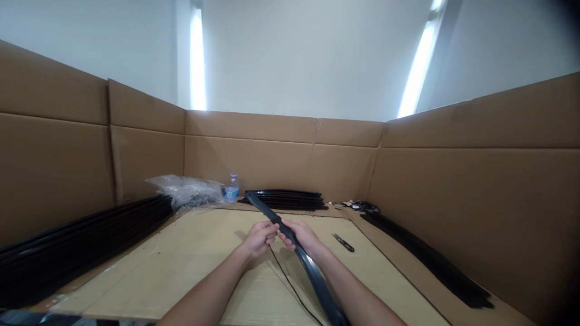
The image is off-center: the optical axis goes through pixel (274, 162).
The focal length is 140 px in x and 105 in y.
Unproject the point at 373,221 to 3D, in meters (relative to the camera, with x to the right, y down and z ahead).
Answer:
(0.446, 0.352, 0.648)

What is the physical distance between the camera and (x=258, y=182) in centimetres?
83.6

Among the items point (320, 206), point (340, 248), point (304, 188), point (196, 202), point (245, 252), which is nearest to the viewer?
point (245, 252)

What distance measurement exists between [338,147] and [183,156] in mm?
892

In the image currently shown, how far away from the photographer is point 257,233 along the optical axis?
36.6 centimetres

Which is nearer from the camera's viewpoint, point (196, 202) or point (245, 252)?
point (245, 252)

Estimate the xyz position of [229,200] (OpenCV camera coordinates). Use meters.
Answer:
(-0.233, 0.258, 0.736)

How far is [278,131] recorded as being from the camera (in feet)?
2.539

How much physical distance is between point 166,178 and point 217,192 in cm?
24.7

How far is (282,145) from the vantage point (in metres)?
0.787

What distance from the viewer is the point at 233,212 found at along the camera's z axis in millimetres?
657

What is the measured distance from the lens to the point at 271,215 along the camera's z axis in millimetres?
400

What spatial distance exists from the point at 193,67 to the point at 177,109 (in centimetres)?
47.6

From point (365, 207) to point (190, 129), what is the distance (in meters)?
1.117

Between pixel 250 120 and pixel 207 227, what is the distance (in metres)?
0.675

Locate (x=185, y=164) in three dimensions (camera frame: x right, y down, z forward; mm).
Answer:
(-526, 19, 844)

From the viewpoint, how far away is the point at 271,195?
0.774 meters

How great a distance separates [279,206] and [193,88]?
3.601ft

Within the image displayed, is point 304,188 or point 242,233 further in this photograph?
point 304,188

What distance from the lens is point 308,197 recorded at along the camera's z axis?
0.785 metres

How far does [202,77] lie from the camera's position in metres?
0.945

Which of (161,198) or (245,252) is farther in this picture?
(161,198)

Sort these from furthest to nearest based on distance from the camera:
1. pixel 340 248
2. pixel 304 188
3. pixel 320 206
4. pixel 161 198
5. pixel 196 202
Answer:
pixel 304 188, pixel 320 206, pixel 196 202, pixel 161 198, pixel 340 248
